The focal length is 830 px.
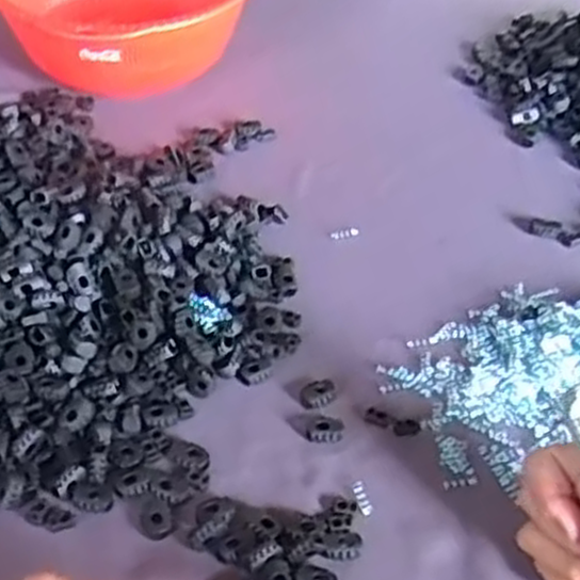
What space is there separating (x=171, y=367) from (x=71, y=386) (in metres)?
0.062

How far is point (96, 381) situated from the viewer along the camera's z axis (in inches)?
19.45

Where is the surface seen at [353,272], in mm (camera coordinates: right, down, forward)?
(44, -11, 604)

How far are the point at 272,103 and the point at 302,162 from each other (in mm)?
81

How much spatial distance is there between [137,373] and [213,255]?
0.363 feet

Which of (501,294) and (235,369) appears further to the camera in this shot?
(501,294)

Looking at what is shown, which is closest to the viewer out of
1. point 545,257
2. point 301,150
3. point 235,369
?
point 235,369

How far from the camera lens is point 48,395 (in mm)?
480

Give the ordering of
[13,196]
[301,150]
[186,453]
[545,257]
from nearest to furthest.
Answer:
[186,453] < [13,196] < [545,257] < [301,150]

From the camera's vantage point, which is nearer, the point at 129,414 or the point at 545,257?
the point at 129,414

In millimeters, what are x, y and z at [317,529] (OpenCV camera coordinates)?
(15, 132, 447)

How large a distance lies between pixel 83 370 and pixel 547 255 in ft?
1.150

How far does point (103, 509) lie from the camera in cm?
44.5

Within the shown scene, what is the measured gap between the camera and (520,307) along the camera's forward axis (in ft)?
1.920

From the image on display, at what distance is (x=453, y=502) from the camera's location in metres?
0.473

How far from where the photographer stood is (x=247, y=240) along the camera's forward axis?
0.613 m

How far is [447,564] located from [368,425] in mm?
99

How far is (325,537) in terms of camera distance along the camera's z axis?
443 millimetres

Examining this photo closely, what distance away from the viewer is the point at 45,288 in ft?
1.736

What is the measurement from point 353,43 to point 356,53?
2.0cm

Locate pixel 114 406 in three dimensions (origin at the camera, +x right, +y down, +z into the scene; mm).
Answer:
(-105, 69, 482)

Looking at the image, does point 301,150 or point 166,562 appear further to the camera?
point 301,150

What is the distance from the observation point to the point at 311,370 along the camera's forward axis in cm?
53.5
